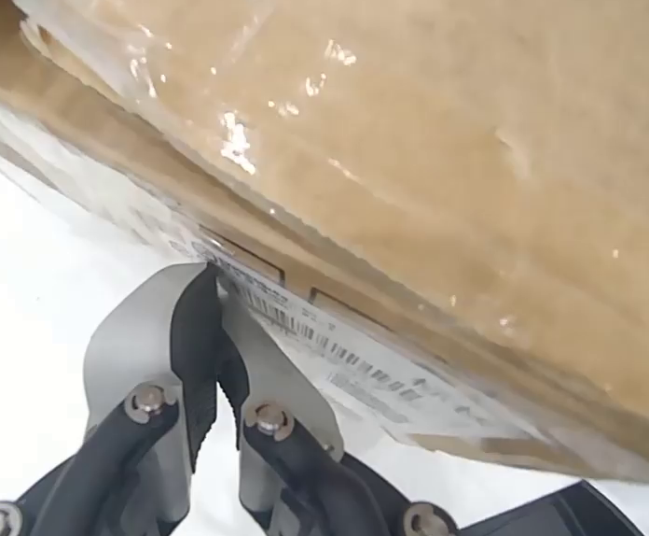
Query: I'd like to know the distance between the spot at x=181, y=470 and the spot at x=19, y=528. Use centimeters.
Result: roughly 3.1 cm
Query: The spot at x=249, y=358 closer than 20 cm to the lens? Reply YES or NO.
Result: YES
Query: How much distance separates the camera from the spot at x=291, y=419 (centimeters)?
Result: roughly 8.8 cm
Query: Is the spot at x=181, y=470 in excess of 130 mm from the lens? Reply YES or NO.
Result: NO
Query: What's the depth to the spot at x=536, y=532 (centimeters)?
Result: roughly 58.4 cm
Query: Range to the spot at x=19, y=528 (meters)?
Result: roughly 0.059 m
